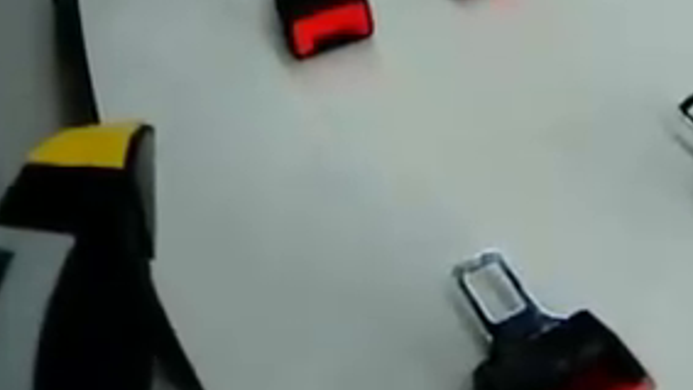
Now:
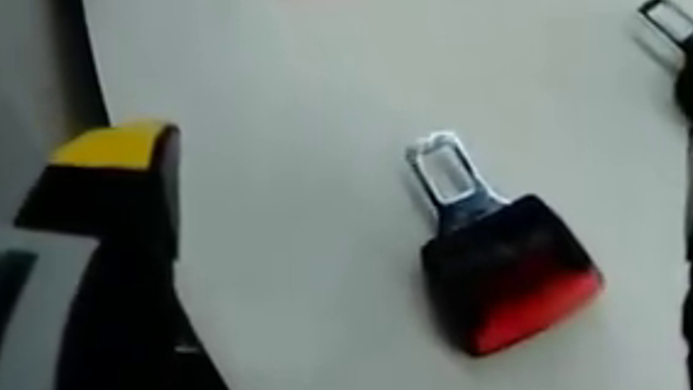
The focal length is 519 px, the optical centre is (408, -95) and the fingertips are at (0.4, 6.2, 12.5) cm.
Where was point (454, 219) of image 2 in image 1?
[507, 339]
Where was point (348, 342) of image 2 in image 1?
out of view
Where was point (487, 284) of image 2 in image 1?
out of view
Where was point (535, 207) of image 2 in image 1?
[587, 321]
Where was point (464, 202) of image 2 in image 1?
[514, 320]
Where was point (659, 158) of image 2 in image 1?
out of view
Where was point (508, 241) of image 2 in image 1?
[561, 356]
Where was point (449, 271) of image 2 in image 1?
[503, 388]
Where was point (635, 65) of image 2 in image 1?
[675, 163]
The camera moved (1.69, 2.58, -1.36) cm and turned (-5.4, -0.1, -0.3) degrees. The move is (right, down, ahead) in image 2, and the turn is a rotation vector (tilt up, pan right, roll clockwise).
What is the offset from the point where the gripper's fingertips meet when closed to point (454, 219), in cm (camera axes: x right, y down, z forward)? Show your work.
In image 1: (507, 339)
Lens distortion: too large to triangulate
Depth by eye ~ 16.1 cm
Right of the camera ~ 1.6 cm
Down from the camera ~ 11.2 cm
Offset = (right, down, depth) - fingertips = (1.6, 11.2, 16.1) - (0.4, 6.2, 12.5) = (1.2, 5.0, 3.6) cm
If I closed now, would that point be between the fingertips? no
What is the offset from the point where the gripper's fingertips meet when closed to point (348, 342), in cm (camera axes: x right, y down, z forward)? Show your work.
In image 1: out of view, so can't triangulate
Depth by eye ~ 13.3 cm
Right of the camera ~ -2.1 cm
Down from the camera ~ 15.3 cm
Offset = (right, down, depth) - fingertips = (-2.1, 15.3, 13.3) - (0.4, 6.2, 12.5) = (-2.5, 9.1, 0.8) cm
If I closed now, would that point be between the fingertips? no
